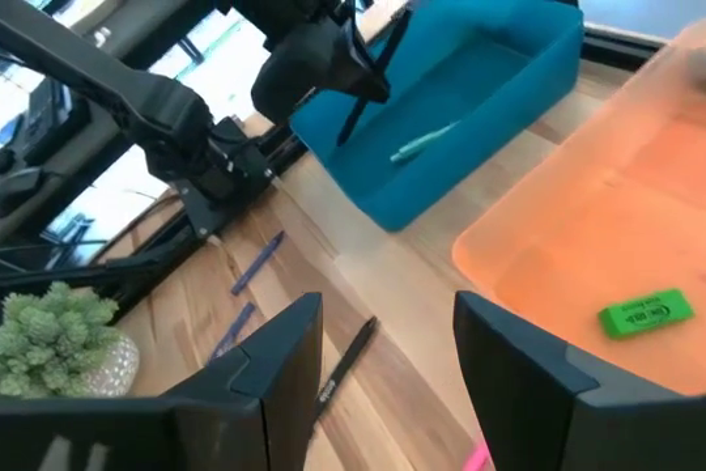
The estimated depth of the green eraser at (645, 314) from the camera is 10 in.
